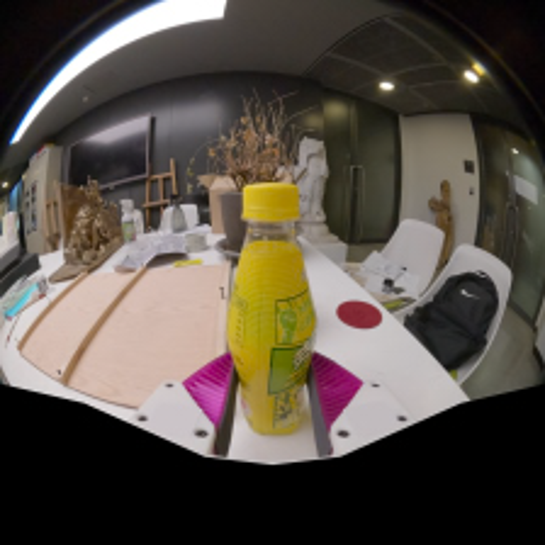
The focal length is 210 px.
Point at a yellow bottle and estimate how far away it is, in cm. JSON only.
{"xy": [271, 319], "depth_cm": 10.6}
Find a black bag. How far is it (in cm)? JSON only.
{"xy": [441, 319], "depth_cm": 59.2}
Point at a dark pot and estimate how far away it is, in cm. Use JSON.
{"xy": [232, 203], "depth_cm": 55.7}
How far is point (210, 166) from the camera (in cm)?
229.9
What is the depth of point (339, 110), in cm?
251.3
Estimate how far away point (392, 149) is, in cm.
293.6
